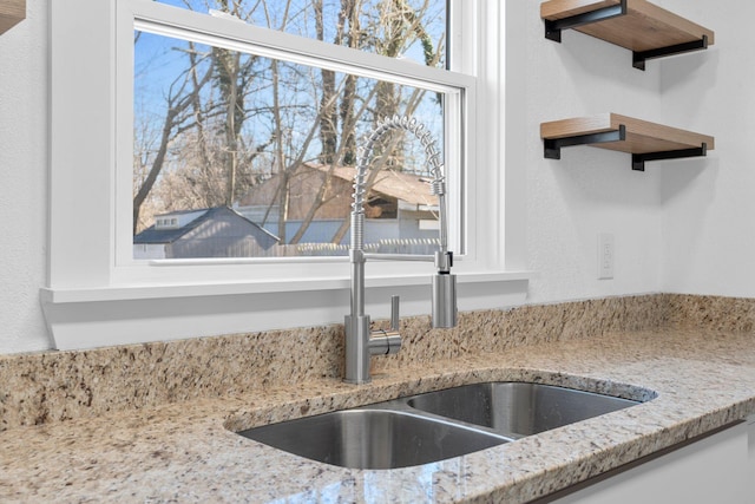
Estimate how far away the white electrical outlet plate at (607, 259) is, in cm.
213.3
